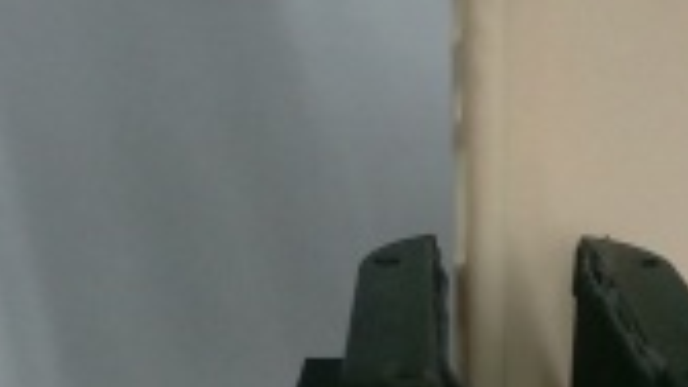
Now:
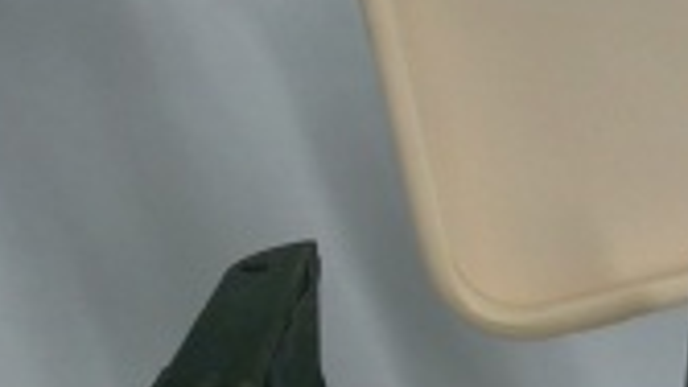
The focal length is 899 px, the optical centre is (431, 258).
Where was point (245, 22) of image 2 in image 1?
out of view
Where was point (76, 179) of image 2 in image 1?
[161, 87]
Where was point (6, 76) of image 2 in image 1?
out of view
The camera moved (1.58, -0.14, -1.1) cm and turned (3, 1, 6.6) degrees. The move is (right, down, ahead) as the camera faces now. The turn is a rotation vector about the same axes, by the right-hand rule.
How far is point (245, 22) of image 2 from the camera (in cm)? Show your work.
Same point in image 1: out of view, so can't triangulate
Estimated depth: about 23.1 cm
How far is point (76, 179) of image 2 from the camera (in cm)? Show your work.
Same point in image 1: (161, 87)
Lens distortion: small
Corrected for the turn = (161, 87) rotated by (-3, -1, -6.6) degrees = (131, 167)
Disparity in x = 131 - 76 = 55 px
Pixels from centre = 131 - 431 = -300 px
Depth = (focal length * move right - pixels from centre * move ahead) / disparity = (899 * 1.58 - (-300) * (-1.1)) / 55 = (1420.42 - 330) / 55 = 1090.42 / 55 = 19.8 cm
